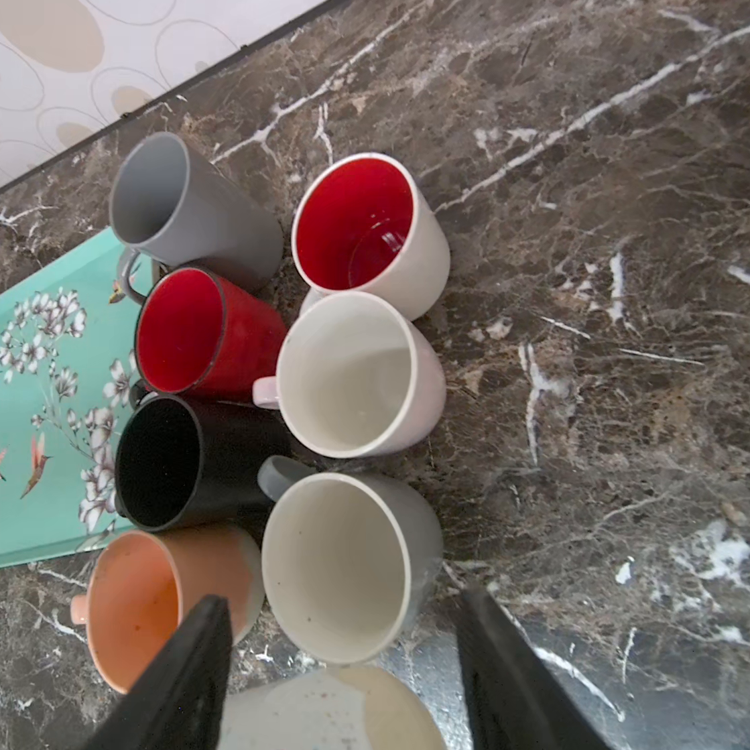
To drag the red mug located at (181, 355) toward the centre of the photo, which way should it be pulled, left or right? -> right
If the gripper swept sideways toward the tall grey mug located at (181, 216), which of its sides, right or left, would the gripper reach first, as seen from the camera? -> right
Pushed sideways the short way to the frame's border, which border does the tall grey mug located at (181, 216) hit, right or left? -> left
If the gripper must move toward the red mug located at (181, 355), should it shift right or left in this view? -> left
